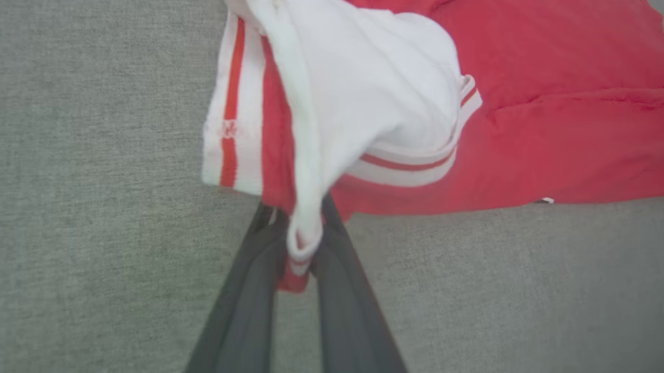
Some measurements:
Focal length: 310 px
Query: From where this photo was taken, how far away is the cuff at (x=301, y=248)?
Result: about 2.9 in
Query: Which of the two, the spot at (x=424, y=268) or the spot at (x=79, y=115), is further from the camera?
Result: the spot at (x=424, y=268)
Query: Estimate the distance from the camera to the spot at (x=304, y=325).
Result: about 5.9 in
Query: between the spot at (x=292, y=299) and the spot at (x=534, y=189) which is further from camera
Result: the spot at (x=534, y=189)
Query: Distance from camera to the spot at (x=38, y=249): does it exceed 2 in?
Result: yes
Query: How far does the spot at (x=169, y=338) lie from the point of view of this shot?
Result: about 5.1 in
Query: Distance, the spot at (x=38, y=249) to the cuff at (x=301, y=248)?
Result: about 4.8 in
Query: how far between the spot at (x=304, y=325) and the spot at (x=292, y=299)
Result: about 0.5 in
